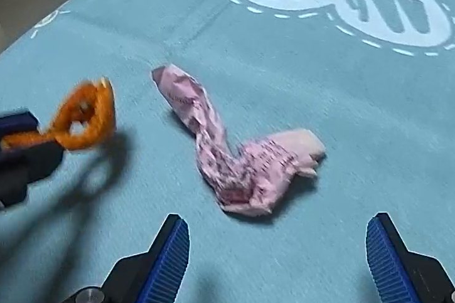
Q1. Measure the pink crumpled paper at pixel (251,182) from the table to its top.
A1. 28 millimeters

